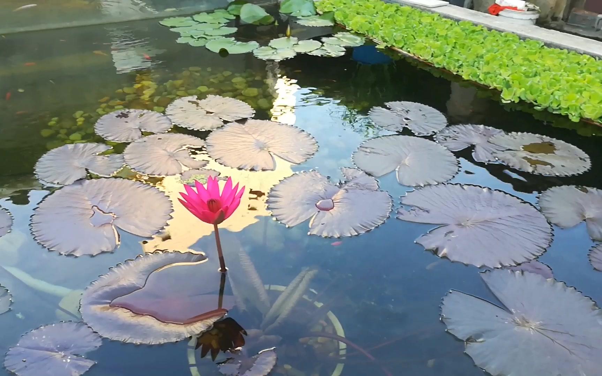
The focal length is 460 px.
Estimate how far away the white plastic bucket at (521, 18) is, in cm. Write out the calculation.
Opposite edges: (498, 15), (538, 18)
Physical span ≈ 34.8 cm
Apparent span = sqrt((538 - 498)^2 + (18 - 15)^2) = 40 px
Distance = focal length * physical span / apparent span = 460 * 34.8 / 40 = 400.2 cm
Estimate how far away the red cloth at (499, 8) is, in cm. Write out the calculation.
Opposite edges: (490, 5), (518, 10)
Physical span ≈ 25.1 cm
Apparent span = sqrt((518 - 490)^2 + (10 - 5)^2) = 28 px
Distance = focal length * physical span / apparent span = 460 * 25.1 / 28 = 412.4 cm
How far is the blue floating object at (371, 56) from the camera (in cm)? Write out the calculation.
Opposite edges: (352, 57), (390, 57)
Physical span ≈ 28.5 cm
Apparent span = 390 - 352 = 38 px
Distance = focal length * physical span / apparent span = 460 * 28.5 / 38 = 345.0 cm
